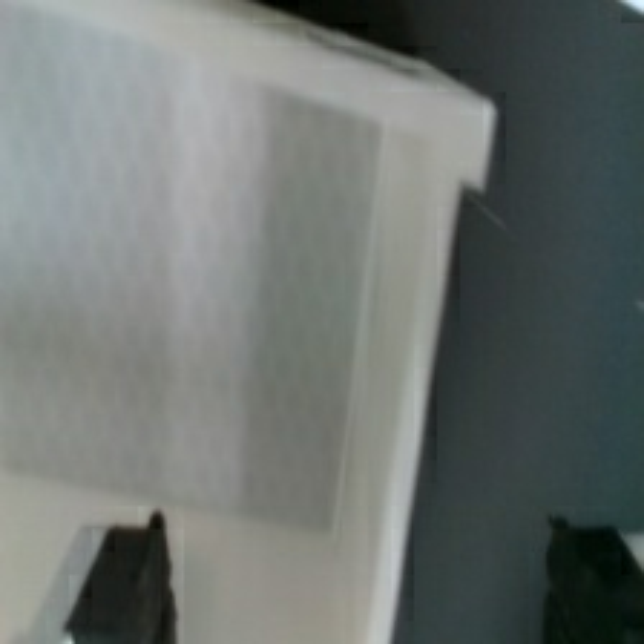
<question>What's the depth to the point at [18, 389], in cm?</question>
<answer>12.3 cm</answer>
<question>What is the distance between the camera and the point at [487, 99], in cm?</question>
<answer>11.9 cm</answer>
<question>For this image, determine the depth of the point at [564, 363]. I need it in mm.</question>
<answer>137 mm</answer>
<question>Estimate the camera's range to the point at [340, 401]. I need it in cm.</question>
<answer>13.1 cm</answer>
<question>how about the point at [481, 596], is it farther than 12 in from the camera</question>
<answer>nope</answer>
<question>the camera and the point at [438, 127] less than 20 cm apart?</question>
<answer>yep</answer>
